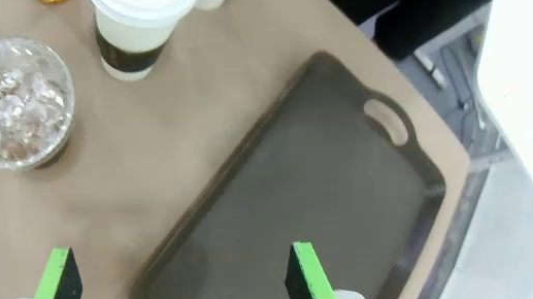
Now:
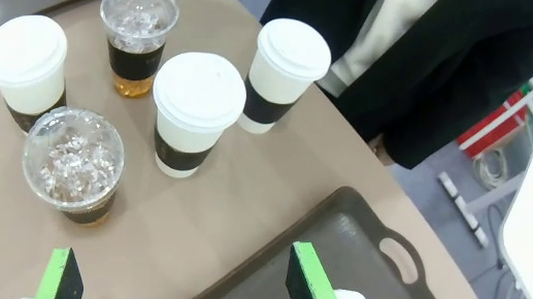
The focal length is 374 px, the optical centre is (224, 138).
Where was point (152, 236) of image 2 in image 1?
[123, 154]
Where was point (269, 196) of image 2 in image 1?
[239, 76]
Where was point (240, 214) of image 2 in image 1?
[213, 104]
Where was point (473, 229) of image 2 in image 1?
[430, 71]
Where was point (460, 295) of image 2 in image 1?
[450, 149]
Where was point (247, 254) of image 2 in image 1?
[231, 146]
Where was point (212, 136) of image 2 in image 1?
[168, 27]
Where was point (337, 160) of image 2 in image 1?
[303, 23]
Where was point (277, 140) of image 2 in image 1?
[236, 12]
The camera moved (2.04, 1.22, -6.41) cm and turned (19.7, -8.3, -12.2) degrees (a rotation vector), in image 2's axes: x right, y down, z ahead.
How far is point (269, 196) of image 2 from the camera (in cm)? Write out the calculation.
Same point in image 1: (239, 76)
Lens distortion: small
Without the rotation = (239, 76) rotated by (-19.7, 8.3, 12.2) degrees = (293, 216)
Shift in x = 293 − 269 = 24 px
Pixels from centre = 293 − 224 = 69 px
Depth = (focal length × move right − pixels from centre × move ahead) / shift = (374 × 2.04 − 69 × (-6.41)) / 24 = (762.96 − (-442.29)) / 24 = 1205.25 / 24 = 50.2 cm
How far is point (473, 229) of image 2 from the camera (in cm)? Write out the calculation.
Same point in image 1: (430, 71)
Lens distortion: too large to triangulate
Estimated depth ≈ 173.1 cm
